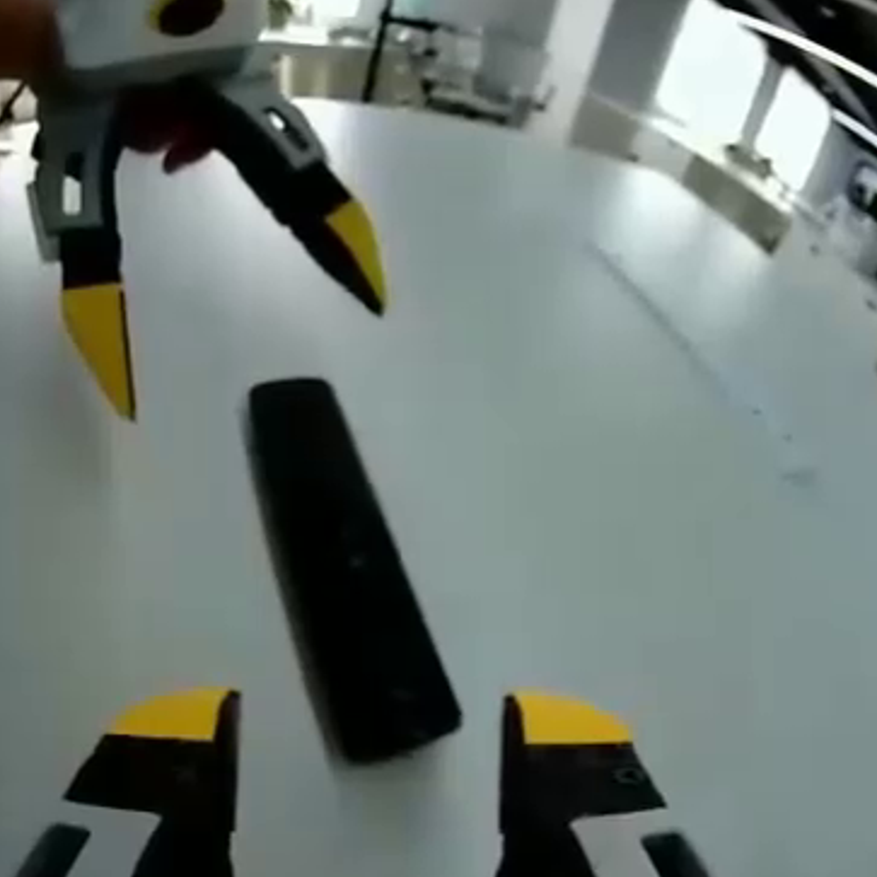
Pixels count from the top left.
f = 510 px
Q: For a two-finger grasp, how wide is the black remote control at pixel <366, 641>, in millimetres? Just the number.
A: 41
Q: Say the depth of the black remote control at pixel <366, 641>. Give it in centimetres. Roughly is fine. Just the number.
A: 15
